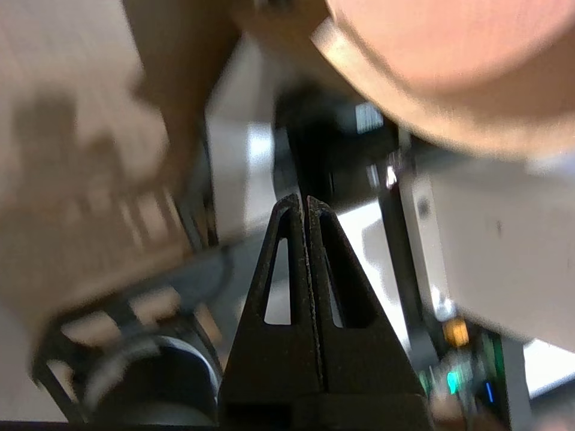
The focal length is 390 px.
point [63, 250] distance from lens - 33.0 inches
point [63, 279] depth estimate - 34.2 inches
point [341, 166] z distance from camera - 24.4 inches
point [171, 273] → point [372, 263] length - 6.8 inches
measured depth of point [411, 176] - 12.9 inches
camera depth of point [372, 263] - 13.6 inches
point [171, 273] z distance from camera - 12.0 inches
